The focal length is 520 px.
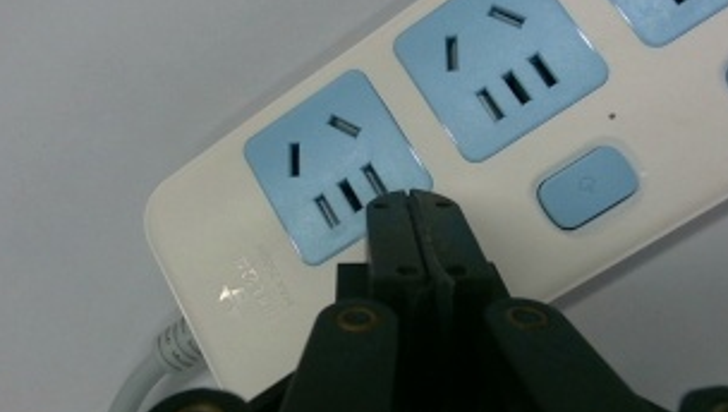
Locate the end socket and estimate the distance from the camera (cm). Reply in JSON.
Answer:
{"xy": [338, 166], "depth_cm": 11.6}

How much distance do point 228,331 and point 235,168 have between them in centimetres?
3.8

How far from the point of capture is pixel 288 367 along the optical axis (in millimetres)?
116

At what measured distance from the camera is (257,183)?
121 millimetres

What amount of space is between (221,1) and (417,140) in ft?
0.300

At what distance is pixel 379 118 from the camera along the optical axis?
115mm

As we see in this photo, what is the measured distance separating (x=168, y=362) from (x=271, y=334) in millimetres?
36

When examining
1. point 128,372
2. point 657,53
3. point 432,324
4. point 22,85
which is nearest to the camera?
point 432,324

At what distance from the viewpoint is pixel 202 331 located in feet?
0.399

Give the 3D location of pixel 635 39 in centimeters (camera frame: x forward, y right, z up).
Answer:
(10.3, 5.5, 3.4)

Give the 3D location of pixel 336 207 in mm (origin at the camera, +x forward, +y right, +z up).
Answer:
(116, -6, 0)

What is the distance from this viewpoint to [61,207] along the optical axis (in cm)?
17.0

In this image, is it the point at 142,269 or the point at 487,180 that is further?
the point at 142,269

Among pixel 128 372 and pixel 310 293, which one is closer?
pixel 310 293

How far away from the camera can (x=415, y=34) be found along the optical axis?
0.114 meters

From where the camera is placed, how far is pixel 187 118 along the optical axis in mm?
162

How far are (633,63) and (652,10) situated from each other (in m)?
0.011

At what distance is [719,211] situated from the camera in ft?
0.405
